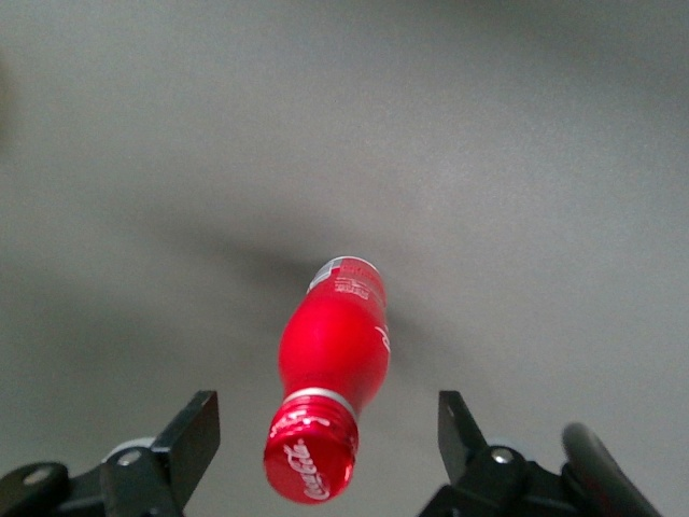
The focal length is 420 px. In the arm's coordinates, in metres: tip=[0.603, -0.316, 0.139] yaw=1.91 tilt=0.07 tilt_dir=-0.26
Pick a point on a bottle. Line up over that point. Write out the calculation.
Bottle: pixel (335, 345)
Where the gripper would land: (323, 401)
Gap right in the picture: about 0.005 m
Gap up in the picture: about 0.020 m
Picture right, in the arm's axes = (cos(yaw), sin(yaw)) = (cos(1.91), sin(1.91)) = (-0.333, 0.943)
Picture up, in the arm's axes = (-sin(yaw), cos(yaw)) = (-0.943, -0.333)
Move = gap right * picture right + gap up * picture up = 0.005 * (-0.333, 0.943) + 0.020 * (-0.943, -0.333) = (-0.021, -0.002) m
Goal = tip + move = (0.603, -0.316) + (-0.021, -0.002) = (0.582, -0.318) m
Distance to move = sqrt((-0.021)^2 + (-0.002)^2) = 0.021 m
Lined up already (within 0.02 m)? 0.021 >= 0.02, so no
